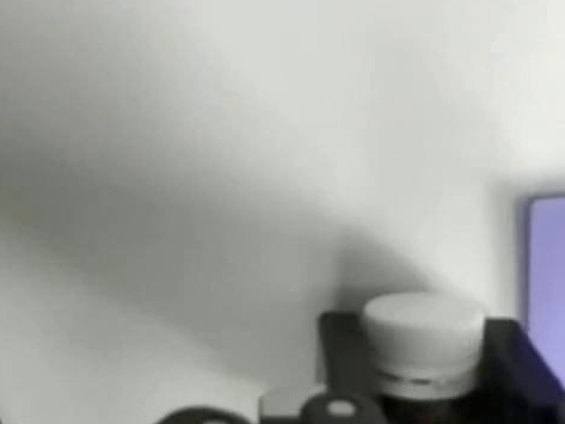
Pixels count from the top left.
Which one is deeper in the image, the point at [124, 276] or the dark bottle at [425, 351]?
the point at [124, 276]

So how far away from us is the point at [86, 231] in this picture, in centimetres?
roughly 17.8 cm

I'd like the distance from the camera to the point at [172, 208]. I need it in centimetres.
roughly 17.6 cm

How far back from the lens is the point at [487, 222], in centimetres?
roughly 17.3 cm

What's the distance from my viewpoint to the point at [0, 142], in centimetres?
roughly 17.6 cm

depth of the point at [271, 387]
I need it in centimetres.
roughly 18.2 cm

